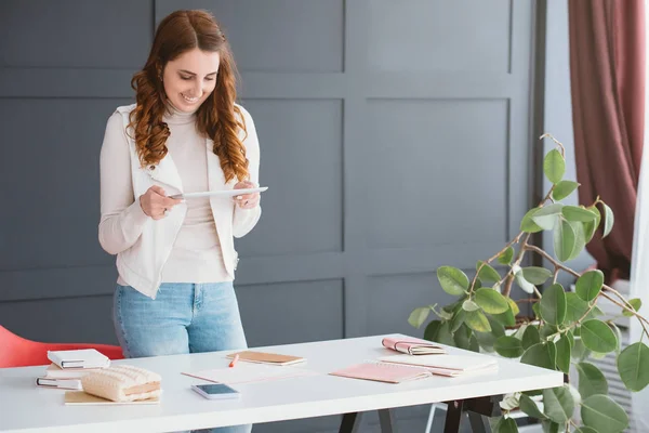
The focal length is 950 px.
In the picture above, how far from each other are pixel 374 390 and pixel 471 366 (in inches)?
12.5

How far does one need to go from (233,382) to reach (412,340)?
65cm

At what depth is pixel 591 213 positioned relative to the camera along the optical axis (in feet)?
10.3

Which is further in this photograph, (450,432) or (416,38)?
(416,38)

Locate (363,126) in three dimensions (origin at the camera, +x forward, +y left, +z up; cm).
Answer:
(413, -17, 39)

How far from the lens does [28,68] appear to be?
3545mm

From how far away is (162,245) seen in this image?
2.55 metres

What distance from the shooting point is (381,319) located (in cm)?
424

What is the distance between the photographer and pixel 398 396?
6.86 feet

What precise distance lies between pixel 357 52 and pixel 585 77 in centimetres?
103

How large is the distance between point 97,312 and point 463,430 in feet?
5.70

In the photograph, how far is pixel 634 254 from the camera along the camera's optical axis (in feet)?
12.3

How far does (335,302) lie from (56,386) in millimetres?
2103

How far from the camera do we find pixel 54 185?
363 cm

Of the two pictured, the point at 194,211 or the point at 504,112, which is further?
the point at 504,112

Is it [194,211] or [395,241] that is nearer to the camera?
[194,211]

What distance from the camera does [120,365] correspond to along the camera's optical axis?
2.20m

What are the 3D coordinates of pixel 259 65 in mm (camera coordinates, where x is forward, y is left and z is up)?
(3924, 269, 620)

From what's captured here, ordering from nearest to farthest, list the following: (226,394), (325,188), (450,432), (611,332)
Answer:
(226,394) → (450,432) → (611,332) → (325,188)

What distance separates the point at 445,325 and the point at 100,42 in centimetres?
169

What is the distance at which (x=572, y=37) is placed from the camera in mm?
4301

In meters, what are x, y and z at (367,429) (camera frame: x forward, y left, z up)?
(4.13, -0.19, -0.92)

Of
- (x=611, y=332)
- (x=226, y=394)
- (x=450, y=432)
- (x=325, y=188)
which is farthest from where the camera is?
(x=325, y=188)
